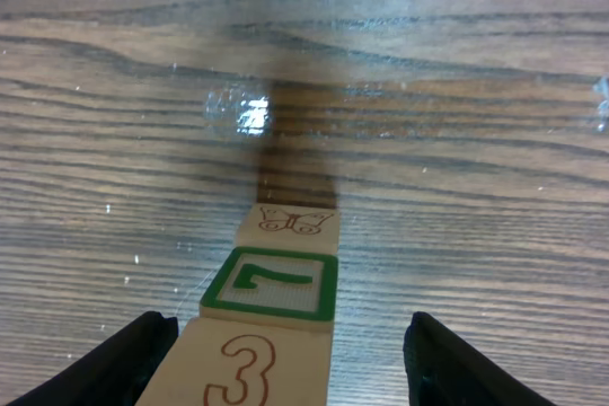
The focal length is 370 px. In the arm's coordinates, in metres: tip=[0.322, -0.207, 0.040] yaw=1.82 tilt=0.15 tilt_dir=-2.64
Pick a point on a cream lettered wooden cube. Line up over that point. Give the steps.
Cream lettered wooden cube: at (243, 364)
Where the gripper would land: (280, 254)
Gap right in the picture ≈ -0.005 m
Gap up in the picture ≈ 0.010 m (as if seen from straight overhead; perspective puts the point's pixel below the landing spot)
Picture right, in the arm's axes = (cos(yaw), sin(yaw)) = (cos(1.82), sin(1.82)) = (-0.247, 0.969)
Picture up, in the arm's axes = (-sin(yaw), cos(yaw)) = (-0.969, -0.247)
Move = gap right × picture right + gap up × picture up = -0.005 × (-0.247, 0.969) + 0.010 × (-0.969, -0.247) = (-0.008, -0.007) m
New position = tip + move = (0.322, -0.207) + (-0.008, -0.007) = (0.314, -0.214) m
Length of the move = √((-0.008)² + (-0.007)²) = 0.011 m
Lined up already (within 0.02 m)? 0.011 < 0.02, so yes
